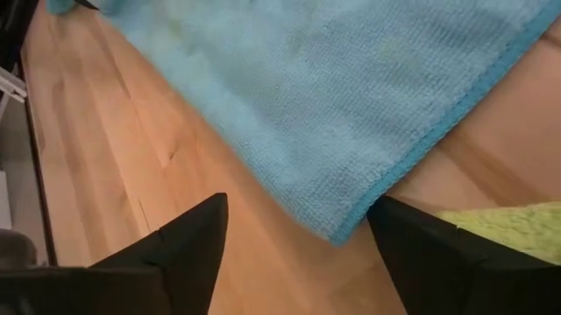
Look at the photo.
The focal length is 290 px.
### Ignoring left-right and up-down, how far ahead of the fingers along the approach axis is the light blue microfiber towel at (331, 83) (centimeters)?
About 3 centimeters

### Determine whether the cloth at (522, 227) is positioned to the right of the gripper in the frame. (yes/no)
Yes

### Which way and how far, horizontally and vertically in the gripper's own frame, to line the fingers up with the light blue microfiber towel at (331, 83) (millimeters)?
12 millimeters right, 42 millimeters up

